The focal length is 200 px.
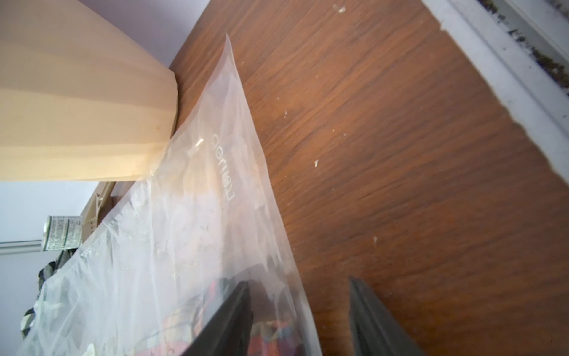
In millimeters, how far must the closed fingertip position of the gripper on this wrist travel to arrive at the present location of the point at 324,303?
19

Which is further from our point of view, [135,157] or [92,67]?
[135,157]

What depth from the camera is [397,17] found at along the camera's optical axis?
0.100 metres

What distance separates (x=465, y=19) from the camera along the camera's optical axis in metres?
0.085

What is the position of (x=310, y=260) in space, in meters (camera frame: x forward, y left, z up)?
(0.106, -0.012, -0.041)

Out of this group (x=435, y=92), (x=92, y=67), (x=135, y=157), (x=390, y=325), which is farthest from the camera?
(x=135, y=157)

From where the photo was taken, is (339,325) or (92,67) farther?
(92,67)

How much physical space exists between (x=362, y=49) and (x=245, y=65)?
95 mm

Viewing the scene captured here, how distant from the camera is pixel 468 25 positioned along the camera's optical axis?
0.084 meters

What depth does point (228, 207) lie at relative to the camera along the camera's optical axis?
14.1 cm

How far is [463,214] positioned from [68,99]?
0.855 feet

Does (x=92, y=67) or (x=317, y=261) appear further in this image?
(x=92, y=67)

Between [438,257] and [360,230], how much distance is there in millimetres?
30

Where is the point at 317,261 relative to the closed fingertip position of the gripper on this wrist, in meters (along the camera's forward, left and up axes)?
(0.009, -0.015, 0.010)

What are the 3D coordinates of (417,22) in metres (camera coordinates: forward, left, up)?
(0.094, -0.061, 0.069)

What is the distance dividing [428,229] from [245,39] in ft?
0.593

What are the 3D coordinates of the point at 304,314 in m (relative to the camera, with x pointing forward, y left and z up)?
(0.102, -0.008, -0.065)

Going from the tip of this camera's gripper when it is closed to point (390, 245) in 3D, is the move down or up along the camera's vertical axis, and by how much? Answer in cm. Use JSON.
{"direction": "up", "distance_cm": 2.3}

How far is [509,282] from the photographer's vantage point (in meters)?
0.065

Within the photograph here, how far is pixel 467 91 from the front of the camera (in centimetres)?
8.1

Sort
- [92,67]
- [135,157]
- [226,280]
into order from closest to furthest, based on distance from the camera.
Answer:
[226,280]
[92,67]
[135,157]

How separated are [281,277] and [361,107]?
95mm

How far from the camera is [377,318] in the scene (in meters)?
0.066

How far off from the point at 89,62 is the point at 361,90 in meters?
0.215

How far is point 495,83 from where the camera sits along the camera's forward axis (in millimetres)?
76

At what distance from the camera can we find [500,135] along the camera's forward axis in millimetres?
73

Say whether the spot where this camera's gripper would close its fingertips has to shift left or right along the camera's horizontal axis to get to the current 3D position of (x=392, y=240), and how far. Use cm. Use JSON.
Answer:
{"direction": "right", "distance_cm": 4.4}
